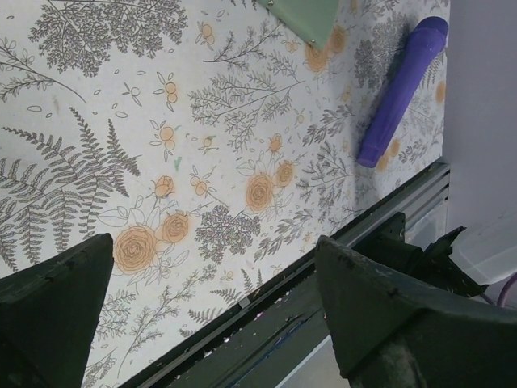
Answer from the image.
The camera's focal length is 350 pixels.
Measured at the fingertips, my distance to the green cover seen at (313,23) is 30 centimetres.
